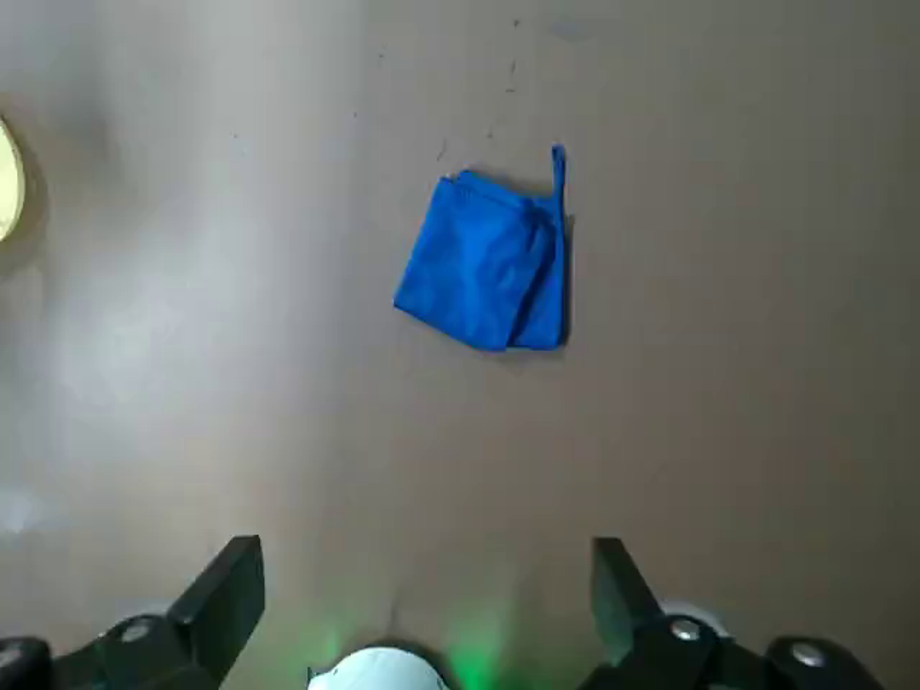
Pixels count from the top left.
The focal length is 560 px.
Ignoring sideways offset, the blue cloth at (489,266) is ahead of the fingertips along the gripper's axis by 0.374 m.
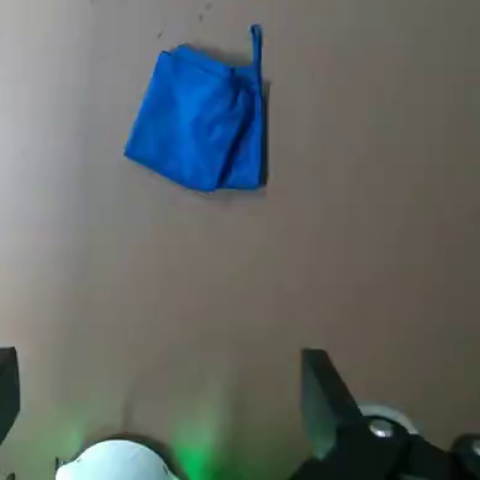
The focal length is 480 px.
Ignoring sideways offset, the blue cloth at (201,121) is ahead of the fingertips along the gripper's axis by 0.403 m.
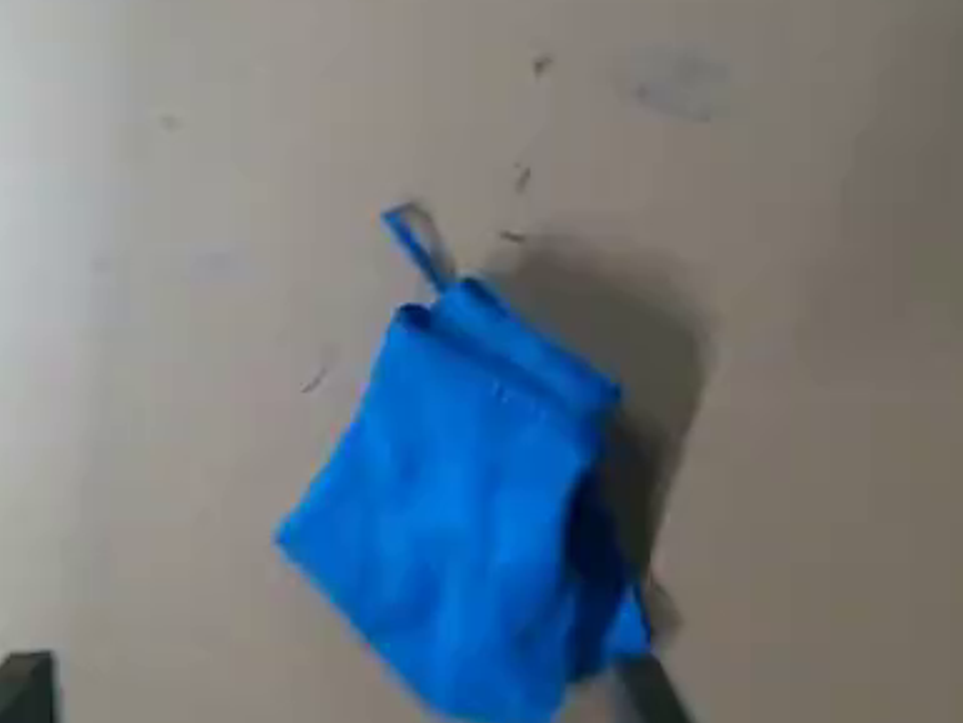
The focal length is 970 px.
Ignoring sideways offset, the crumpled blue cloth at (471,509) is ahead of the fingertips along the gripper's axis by 0.178 m.
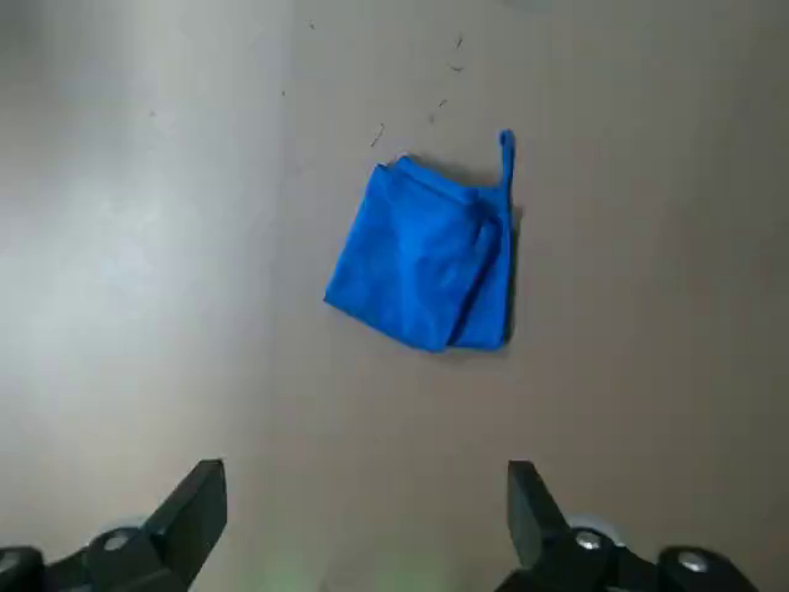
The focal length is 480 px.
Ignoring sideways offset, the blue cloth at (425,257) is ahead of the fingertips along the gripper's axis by 0.257 m.
